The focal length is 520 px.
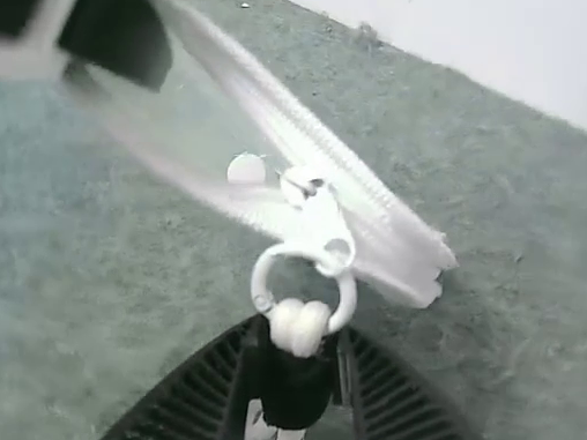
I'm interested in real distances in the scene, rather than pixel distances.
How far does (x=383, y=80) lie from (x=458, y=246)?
7.35 inches

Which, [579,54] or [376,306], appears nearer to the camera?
[376,306]

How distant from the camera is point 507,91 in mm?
433

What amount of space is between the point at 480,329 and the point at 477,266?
0.140 ft

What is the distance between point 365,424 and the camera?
0.09m

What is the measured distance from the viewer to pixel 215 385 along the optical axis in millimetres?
105

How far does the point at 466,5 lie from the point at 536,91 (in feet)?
0.30

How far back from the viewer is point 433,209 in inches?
12.77

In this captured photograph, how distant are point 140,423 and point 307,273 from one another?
0.20 m

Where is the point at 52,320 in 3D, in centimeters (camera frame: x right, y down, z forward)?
(-12.1, 5.1, 27.3)

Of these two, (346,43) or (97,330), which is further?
(346,43)

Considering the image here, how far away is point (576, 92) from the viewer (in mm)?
396

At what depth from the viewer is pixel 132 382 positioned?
0.25m

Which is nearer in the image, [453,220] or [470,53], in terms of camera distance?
[453,220]

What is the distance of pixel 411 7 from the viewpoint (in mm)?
462

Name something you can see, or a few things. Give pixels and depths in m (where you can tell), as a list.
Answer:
- slider (324, 235): 0.134 m
- pouch (298, 149)

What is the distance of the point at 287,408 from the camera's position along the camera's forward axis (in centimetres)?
12.8

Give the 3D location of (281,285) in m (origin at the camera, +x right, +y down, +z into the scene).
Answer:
(-0.007, 0.036, 0.284)
